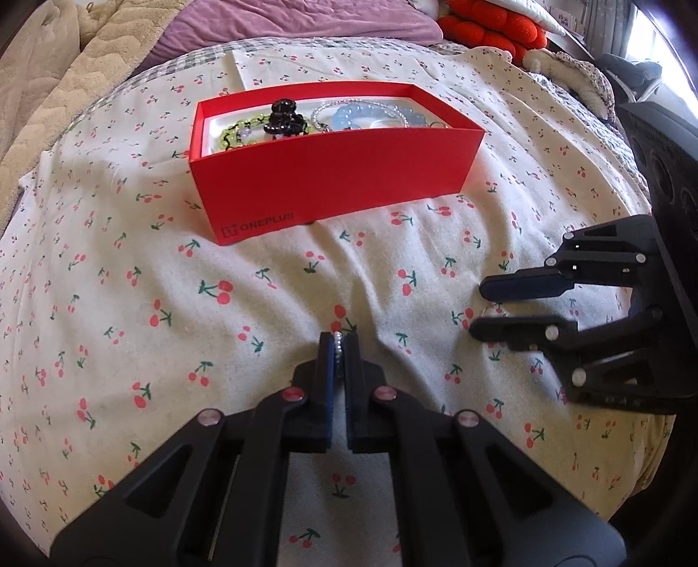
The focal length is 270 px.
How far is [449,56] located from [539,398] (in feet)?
1.917

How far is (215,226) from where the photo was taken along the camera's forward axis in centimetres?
13.0

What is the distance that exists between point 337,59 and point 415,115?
23.1cm

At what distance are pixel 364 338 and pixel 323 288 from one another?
31 millimetres

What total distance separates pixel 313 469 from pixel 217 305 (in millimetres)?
86

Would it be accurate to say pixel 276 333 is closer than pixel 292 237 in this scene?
Yes

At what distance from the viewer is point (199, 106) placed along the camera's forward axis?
13.6 cm

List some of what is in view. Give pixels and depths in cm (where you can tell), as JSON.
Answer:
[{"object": "black bead bracelet", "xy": [284, 117]}, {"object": "red cushion", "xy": [493, 22]}, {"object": "green bead bracelet", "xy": [235, 132]}, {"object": "small pearl ring", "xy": [337, 344]}, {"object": "red box", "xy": [331, 174], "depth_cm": 13.2}]

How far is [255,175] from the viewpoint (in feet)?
0.381

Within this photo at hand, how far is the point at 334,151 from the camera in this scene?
122mm

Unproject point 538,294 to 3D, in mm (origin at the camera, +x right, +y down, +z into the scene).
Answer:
(115, 11, 122)

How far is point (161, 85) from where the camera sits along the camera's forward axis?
8.69 inches

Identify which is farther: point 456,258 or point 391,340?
point 456,258

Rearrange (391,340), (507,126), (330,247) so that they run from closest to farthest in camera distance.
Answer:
(391,340) < (330,247) < (507,126)

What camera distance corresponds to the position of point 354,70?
0.965 feet

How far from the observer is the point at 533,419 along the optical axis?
0.093m

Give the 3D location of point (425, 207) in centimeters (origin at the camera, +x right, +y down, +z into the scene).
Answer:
(5.8, -4.4, 16.6)

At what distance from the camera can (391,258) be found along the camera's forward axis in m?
0.142
